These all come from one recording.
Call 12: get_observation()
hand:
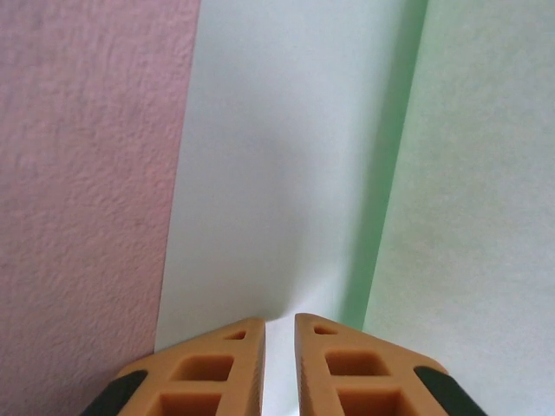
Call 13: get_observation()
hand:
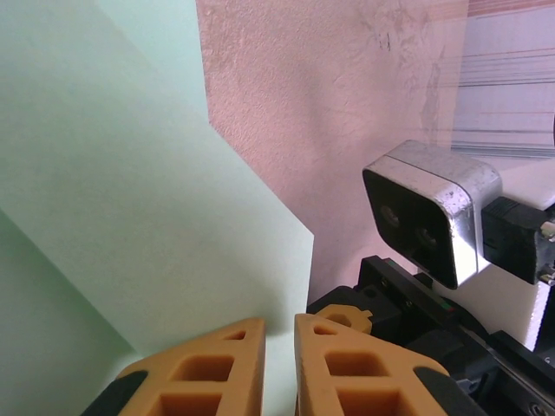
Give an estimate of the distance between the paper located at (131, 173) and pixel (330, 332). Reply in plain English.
As the crow flies, the paper located at (131, 173) to pixel (330, 332) is 0.06 m.
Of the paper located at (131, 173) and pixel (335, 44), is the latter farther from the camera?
Yes
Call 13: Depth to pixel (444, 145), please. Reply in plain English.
The camera sees pixel (444, 145) at a depth of 0.49 m.
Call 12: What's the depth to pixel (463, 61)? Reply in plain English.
In camera coordinates, pixel (463, 61) has a depth of 0.08 m.
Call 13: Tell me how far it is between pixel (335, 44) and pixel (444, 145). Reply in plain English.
The distance separating pixel (335, 44) and pixel (444, 145) is roughly 0.40 m.
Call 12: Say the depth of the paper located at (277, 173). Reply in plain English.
The range from the camera to the paper located at (277, 173) is 0.07 m.
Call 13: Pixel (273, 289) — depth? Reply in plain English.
Pixel (273, 289) sits 0.09 m from the camera.
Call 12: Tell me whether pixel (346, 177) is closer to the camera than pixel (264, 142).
No
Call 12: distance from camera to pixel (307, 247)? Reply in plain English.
The depth of pixel (307, 247) is 0.09 m.
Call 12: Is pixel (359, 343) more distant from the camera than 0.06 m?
Yes
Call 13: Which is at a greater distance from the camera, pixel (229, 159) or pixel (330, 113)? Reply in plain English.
Of pixel (229, 159) and pixel (330, 113), the camera is farther from pixel (330, 113).
